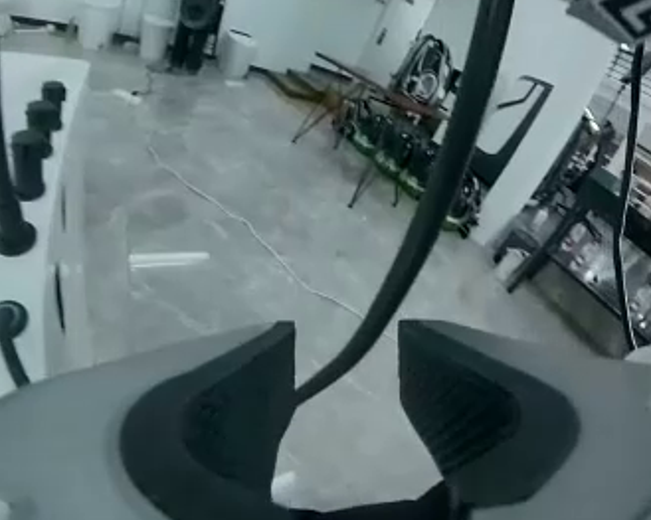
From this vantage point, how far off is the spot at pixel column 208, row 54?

Approx. 3.15 metres.

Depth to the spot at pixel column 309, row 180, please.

Approx. 1.89 metres.

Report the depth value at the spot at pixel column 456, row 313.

Approx. 1.50 metres.

